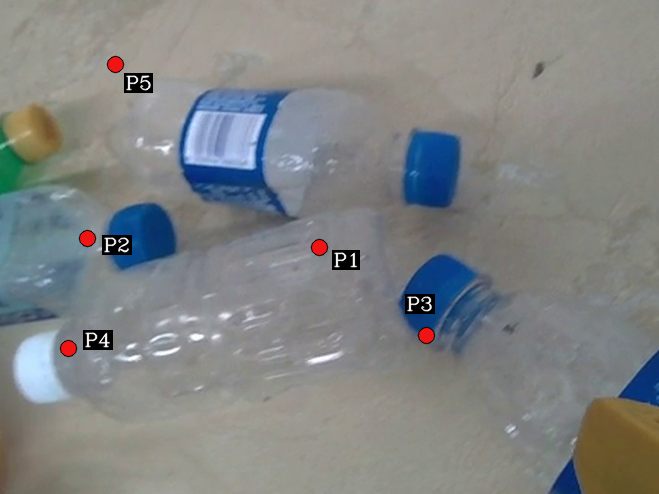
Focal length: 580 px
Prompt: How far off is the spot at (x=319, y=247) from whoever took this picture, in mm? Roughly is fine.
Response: 200 millimetres.

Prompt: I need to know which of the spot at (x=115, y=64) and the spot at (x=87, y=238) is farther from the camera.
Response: The spot at (x=115, y=64).

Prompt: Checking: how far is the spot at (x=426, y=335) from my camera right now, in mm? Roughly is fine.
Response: 204 millimetres.

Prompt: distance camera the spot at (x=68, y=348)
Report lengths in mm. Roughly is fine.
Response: 226 millimetres.

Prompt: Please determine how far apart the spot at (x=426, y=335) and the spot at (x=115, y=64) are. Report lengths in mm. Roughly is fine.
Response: 280 millimetres.

